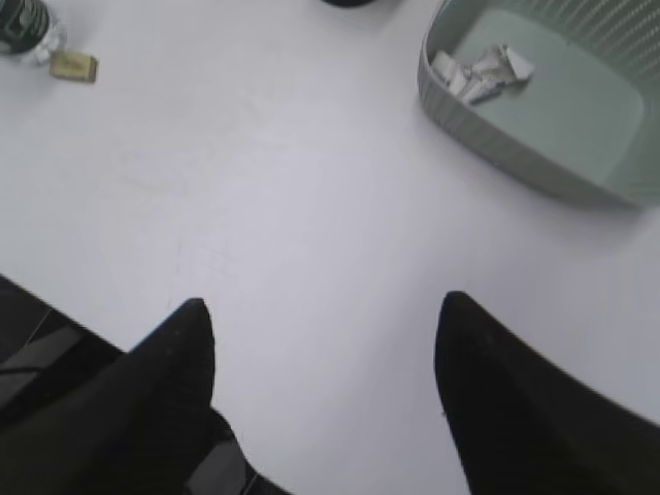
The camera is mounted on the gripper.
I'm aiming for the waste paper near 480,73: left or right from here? right
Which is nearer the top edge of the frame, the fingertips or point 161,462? the fingertips
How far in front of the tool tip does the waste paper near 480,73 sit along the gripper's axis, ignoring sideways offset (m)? about 0.328 m
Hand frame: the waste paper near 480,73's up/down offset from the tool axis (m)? up 0.016 m
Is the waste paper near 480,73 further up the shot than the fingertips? yes
